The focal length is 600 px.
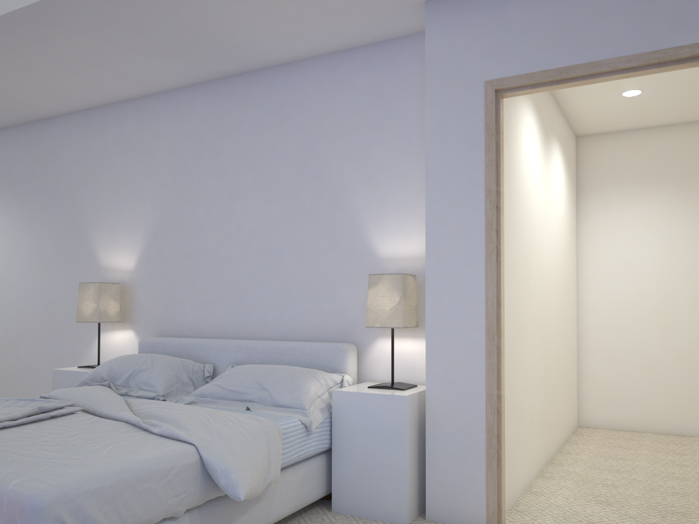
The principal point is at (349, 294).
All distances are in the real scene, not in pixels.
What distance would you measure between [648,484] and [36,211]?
4.74 metres

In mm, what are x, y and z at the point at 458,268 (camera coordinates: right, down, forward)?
(510, -122, 2829)

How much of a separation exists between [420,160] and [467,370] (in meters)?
1.18

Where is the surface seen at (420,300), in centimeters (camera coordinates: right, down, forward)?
(38, 3, 324)

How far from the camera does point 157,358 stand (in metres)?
3.59

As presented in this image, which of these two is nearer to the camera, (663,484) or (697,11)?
(697,11)

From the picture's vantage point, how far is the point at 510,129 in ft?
10.2

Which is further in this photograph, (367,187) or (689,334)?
(689,334)

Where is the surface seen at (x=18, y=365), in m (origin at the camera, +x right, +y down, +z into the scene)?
(-2.66, 0.57, 4.86)

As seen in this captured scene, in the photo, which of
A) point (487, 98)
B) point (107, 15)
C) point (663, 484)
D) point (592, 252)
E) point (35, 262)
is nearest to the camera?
point (487, 98)

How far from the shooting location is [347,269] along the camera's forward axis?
136 inches

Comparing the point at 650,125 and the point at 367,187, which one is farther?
the point at 650,125

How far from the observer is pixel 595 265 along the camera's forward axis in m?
5.14

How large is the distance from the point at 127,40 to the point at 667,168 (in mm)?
4132

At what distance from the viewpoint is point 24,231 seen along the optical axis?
15.9 feet

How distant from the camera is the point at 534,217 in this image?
11.9 feet

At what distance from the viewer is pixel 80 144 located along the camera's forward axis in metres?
4.56

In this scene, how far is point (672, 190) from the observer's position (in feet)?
16.0

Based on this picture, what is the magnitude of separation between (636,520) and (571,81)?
6.74 feet

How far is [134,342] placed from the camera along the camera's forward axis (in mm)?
4246

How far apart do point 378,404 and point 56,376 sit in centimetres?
236

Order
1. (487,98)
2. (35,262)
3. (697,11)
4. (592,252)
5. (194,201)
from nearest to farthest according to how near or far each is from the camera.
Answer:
(697,11) → (487,98) → (194,201) → (35,262) → (592,252)

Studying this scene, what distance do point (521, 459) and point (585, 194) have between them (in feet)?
9.32
